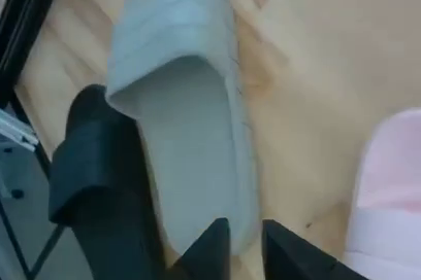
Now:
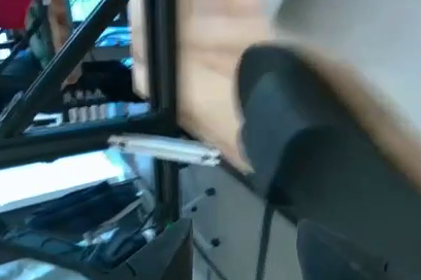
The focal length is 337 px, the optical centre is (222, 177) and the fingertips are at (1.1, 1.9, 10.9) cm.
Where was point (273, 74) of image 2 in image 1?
[100, 124]
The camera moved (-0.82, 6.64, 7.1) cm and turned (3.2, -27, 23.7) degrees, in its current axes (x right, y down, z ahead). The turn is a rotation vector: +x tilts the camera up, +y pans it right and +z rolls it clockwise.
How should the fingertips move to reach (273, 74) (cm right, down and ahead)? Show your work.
Match in image 1: (100, 124)
Lens distortion: small
With the camera's turn undone = (100, 124) rotated by (-3.2, 27, -23.7) degrees = (253, 164)
Disparity in y = 164 - 74 = 90 px
Pixels from centre = 164 - 177 = -13 px
Depth = (focal length * move down - pixels from centre * move ahead) / disparity = (337 * 6.64 - (-13) * 7.1) / 90 = (2237.68 - (-92.3)) / 90 = 2329.98 / 90 = 25.9 cm
Right of the camera = (x - centre x) * depth / focal length = (273 - 222) * 25.9 / 337 = 3.9 cm
Down from the camera = (y - centre y) * depth / focal length = (74 - 177) * 25.9 / 337 = -7.9 cm
Offset = (right, down, depth) - fingertips = (3.9, -7.9, 25.9) - (1.1, 1.9, 10.9) = (2.8, -9.8, 15.0) cm
Between the fingers? no
